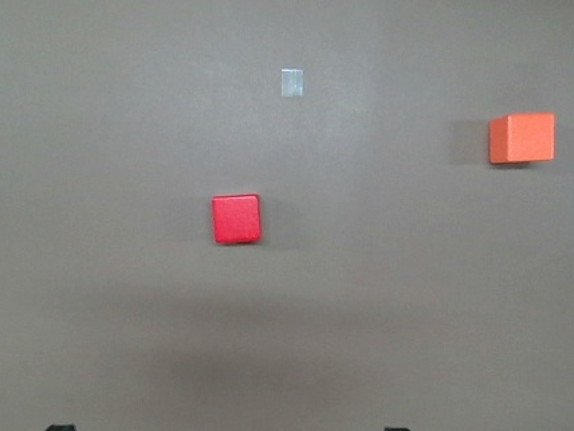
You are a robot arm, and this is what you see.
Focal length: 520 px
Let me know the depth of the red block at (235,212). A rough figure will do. about 56 centimeters
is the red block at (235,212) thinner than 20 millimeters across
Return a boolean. false
